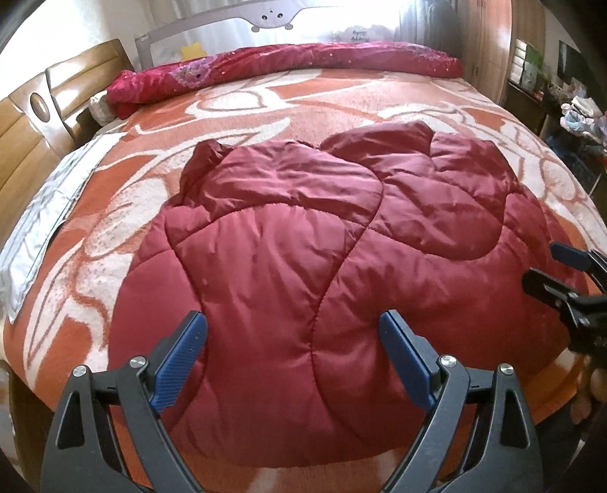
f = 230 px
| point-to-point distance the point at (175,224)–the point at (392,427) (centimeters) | 21 |
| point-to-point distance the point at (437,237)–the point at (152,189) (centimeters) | 45 |
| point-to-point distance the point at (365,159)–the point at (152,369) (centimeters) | 23 |
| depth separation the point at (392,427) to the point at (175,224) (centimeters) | 10 |
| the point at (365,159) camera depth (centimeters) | 21 |
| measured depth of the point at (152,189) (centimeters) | 38 |
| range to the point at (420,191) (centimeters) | 16 |
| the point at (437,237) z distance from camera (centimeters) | 13 |
